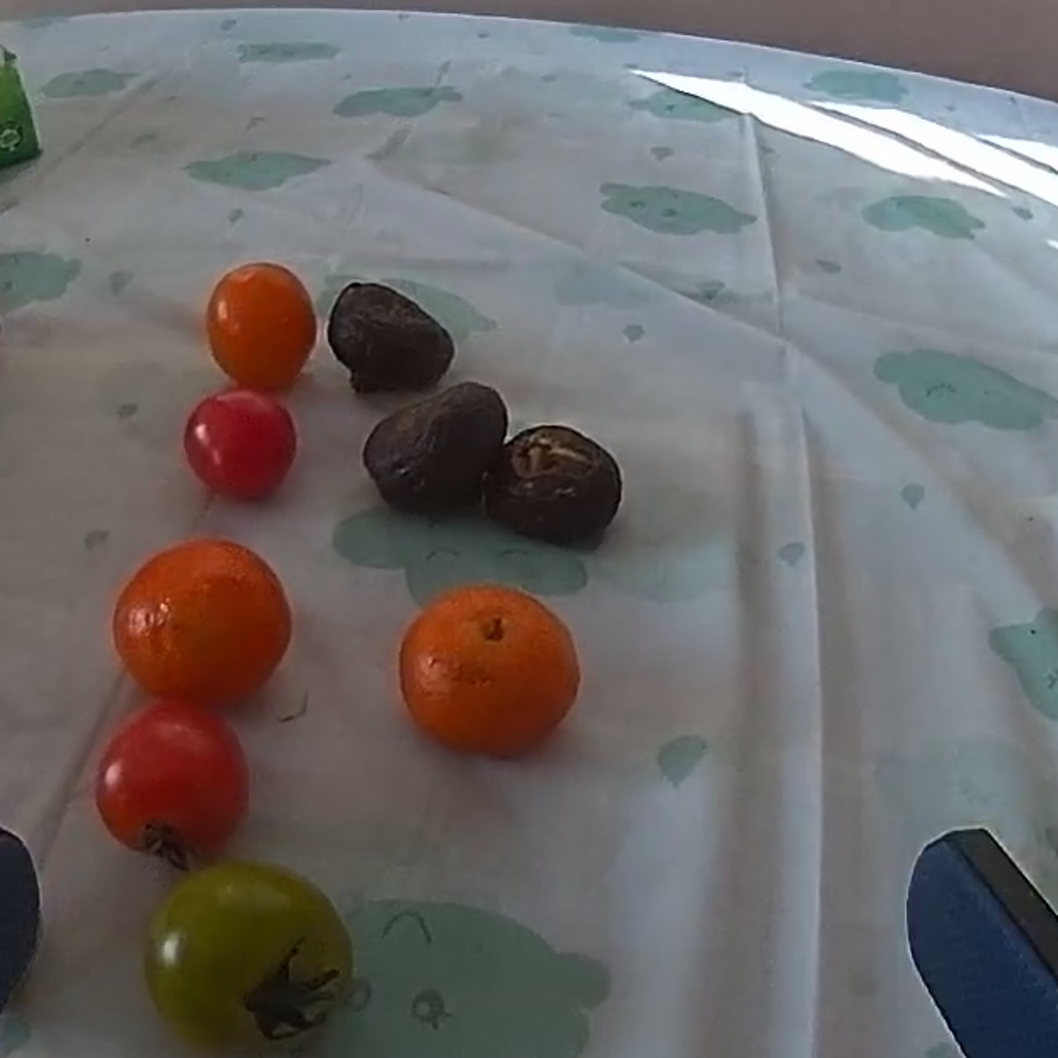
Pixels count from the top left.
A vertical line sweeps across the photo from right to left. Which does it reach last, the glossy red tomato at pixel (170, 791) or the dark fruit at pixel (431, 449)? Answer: the glossy red tomato
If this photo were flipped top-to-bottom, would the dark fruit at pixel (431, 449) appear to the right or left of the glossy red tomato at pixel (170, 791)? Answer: right
